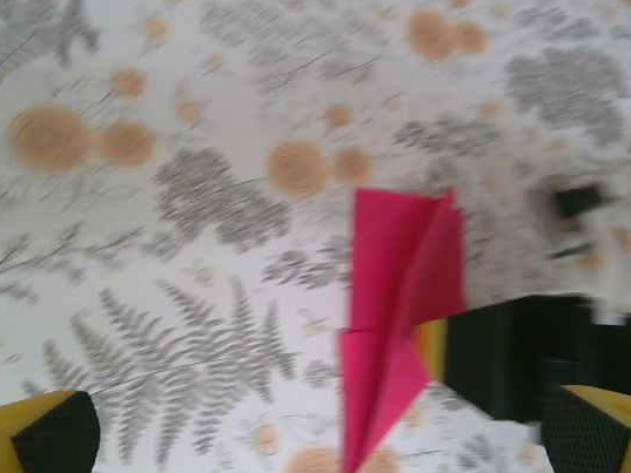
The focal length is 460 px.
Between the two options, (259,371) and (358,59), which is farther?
(358,59)

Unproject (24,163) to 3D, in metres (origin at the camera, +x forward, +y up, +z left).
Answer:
(0.249, 0.040, 0.161)

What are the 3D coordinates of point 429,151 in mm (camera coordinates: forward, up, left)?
(349, 64, -86)

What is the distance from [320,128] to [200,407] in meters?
0.196

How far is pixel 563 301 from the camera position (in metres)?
0.222

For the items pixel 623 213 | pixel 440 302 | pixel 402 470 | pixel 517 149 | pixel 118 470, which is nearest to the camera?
pixel 118 470

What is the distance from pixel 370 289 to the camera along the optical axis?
1.001 feet

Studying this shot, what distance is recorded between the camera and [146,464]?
24.0 centimetres

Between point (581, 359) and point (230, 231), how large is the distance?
7.68 inches

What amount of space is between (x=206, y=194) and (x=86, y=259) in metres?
0.078

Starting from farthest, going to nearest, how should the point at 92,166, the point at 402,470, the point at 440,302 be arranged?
the point at 440,302 > the point at 402,470 > the point at 92,166

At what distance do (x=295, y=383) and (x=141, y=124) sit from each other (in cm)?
18.3

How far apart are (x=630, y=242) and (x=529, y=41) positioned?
0.663ft

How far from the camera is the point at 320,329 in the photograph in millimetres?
289

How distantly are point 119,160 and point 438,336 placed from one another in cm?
20.9

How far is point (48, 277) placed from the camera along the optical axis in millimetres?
242

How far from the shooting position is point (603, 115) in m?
0.430

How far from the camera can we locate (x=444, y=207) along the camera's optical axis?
333 mm

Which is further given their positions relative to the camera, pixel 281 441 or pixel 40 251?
pixel 281 441

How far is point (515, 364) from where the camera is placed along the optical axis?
223 millimetres

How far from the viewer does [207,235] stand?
277mm

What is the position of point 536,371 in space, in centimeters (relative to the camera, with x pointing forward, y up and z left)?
(22.1, -6.6, -10.7)

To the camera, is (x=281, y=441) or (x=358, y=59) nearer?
(x=281, y=441)
